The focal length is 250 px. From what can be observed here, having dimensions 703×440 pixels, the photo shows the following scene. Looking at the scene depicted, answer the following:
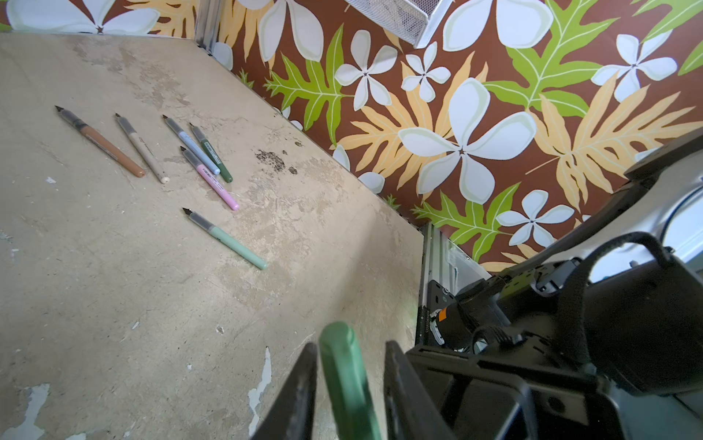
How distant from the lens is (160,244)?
27.4cm

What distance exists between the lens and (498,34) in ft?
1.475

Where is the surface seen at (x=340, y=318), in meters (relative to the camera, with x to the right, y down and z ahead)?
(-0.013, 0.132, 0.346)

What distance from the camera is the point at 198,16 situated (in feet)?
1.897

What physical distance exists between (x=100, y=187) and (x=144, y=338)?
172 millimetres

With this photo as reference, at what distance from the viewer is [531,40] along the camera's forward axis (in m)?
0.438

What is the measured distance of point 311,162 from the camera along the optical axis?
535 mm

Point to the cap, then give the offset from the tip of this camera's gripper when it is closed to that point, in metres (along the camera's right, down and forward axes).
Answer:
[342, 365], offset (-0.001, -0.011, -0.024)

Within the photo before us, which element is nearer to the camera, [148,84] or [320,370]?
[320,370]

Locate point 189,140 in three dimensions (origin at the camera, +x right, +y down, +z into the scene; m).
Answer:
(-0.242, -0.108, 0.372)

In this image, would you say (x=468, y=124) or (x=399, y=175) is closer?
(x=468, y=124)

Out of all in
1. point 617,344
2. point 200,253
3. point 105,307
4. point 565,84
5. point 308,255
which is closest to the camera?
point 617,344

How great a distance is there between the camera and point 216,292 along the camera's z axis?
0.276m

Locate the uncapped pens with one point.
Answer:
(211, 179)

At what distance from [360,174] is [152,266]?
20.02 inches

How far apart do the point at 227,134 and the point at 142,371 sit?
352mm

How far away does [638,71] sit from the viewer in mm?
413

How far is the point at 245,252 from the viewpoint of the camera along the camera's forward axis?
0.315 meters

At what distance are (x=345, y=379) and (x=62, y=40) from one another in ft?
1.947
